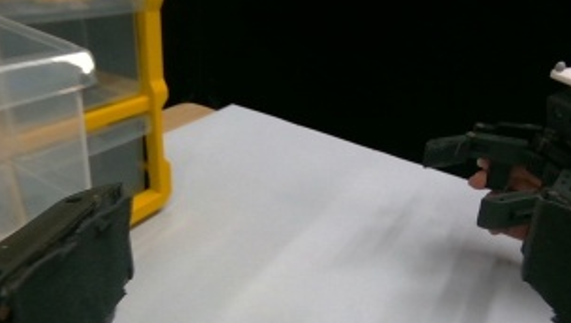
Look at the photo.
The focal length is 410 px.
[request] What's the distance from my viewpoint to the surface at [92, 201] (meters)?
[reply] 0.080 meters.
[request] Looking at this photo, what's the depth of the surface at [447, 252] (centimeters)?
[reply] 39.5 centimeters.
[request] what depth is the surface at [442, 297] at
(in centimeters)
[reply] 34.0 centimeters.
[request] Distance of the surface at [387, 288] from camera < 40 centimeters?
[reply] Yes.
